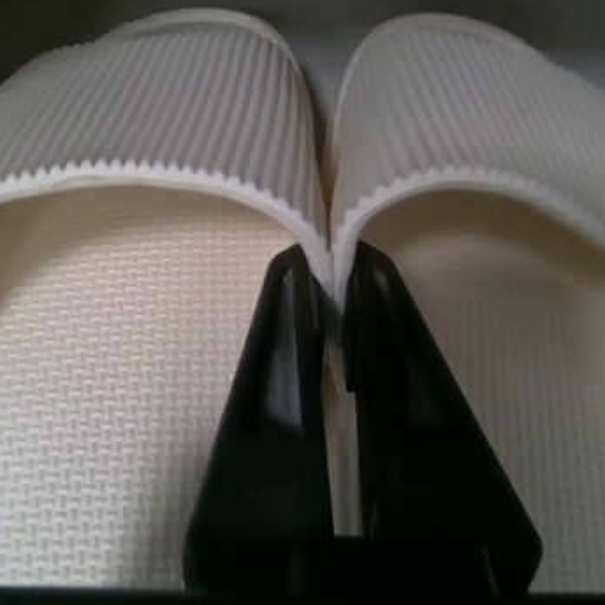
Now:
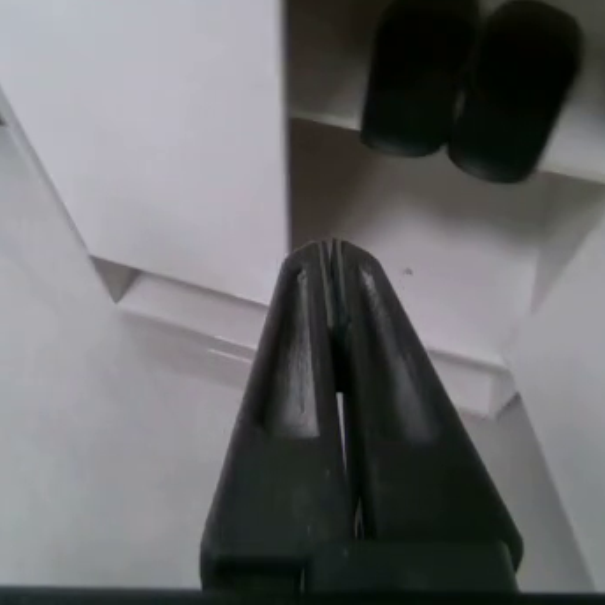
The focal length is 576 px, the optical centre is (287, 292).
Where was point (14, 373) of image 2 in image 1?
out of view
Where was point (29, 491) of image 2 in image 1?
out of view
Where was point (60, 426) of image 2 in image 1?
out of view
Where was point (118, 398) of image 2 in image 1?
out of view
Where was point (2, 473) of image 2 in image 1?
out of view
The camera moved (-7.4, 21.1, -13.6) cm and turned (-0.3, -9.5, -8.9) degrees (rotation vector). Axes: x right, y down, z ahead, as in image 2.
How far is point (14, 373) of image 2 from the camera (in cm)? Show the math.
In image 1: out of view, so can't triangulate
Depth ≈ 85.8 cm
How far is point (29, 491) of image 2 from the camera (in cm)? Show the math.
In image 1: out of view, so can't triangulate
Depth ≈ 76.5 cm
